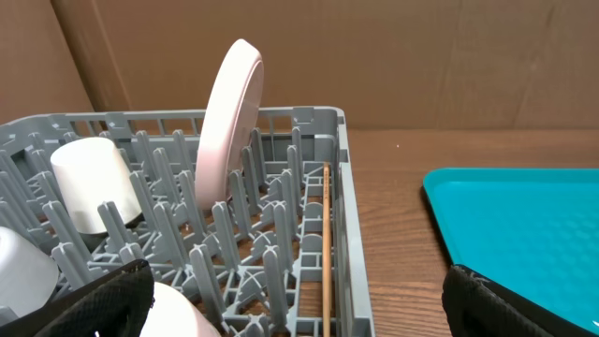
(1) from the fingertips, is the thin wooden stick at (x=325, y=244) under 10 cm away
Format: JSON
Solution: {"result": false}
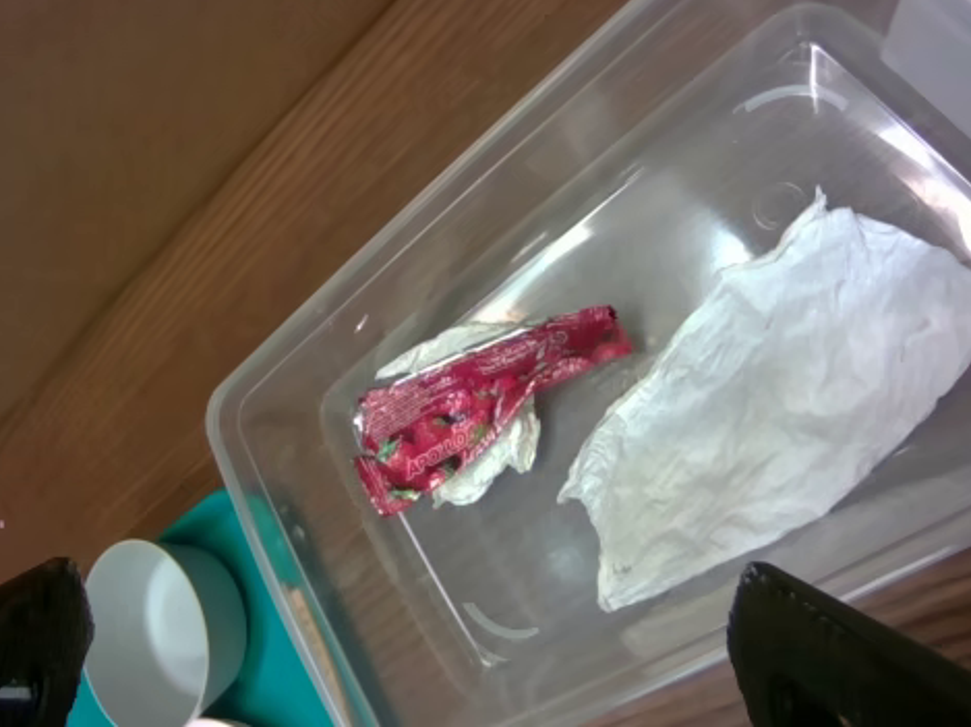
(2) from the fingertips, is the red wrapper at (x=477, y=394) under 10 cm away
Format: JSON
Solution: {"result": false}
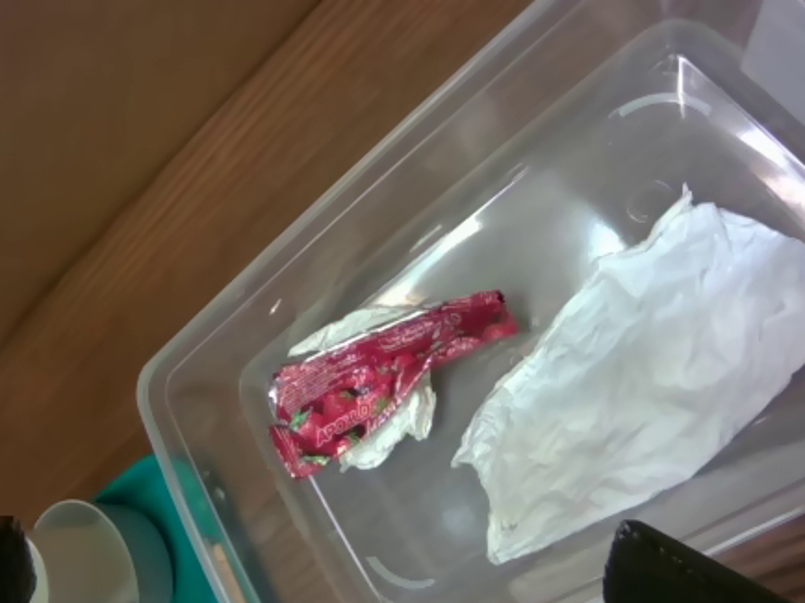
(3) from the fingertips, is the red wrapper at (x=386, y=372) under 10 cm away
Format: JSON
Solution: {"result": false}
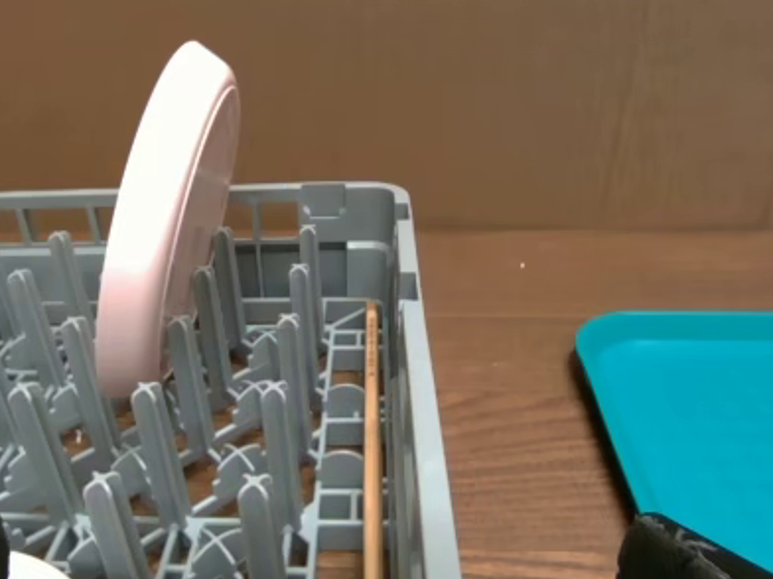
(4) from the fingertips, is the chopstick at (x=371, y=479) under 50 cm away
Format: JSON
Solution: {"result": true}
